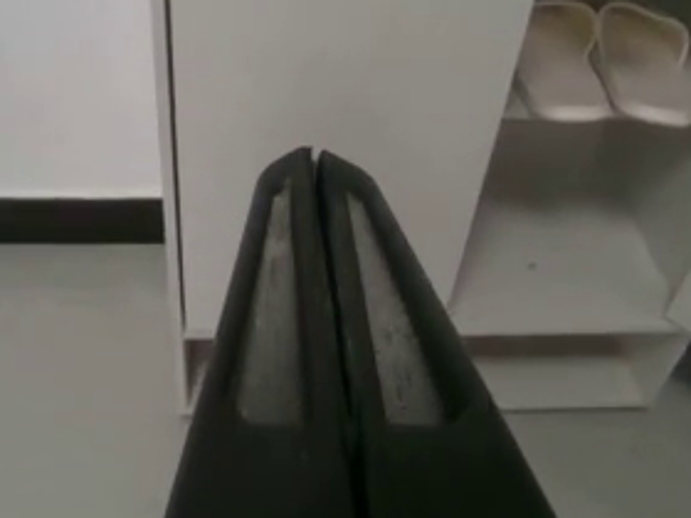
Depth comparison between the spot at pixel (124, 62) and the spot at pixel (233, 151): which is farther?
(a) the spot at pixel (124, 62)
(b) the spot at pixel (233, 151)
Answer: (a)
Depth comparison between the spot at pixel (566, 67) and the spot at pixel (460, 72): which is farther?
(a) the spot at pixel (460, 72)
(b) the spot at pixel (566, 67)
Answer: (b)
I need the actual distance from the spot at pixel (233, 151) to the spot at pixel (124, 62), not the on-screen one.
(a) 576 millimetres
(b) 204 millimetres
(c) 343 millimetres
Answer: (c)
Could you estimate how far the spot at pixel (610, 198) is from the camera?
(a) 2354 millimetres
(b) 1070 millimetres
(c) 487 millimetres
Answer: (b)
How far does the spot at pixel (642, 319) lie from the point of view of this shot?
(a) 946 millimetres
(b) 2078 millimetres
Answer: (a)
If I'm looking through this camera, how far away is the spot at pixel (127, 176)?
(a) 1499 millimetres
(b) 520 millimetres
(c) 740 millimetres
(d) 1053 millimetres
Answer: (d)
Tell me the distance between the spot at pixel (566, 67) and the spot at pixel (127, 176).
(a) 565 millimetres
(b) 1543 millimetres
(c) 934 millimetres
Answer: (a)
